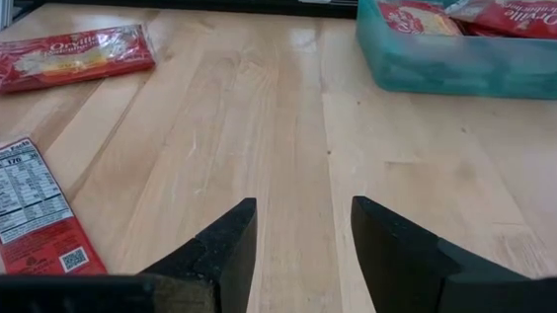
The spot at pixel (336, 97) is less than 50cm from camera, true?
yes
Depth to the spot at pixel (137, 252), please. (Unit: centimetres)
around 20cm
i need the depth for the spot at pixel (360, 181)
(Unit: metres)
around 0.25m
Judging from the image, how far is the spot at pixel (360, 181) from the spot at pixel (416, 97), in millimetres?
around 147mm
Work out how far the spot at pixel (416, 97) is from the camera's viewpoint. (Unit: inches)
around 13in
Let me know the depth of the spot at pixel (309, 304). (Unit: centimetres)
around 18cm
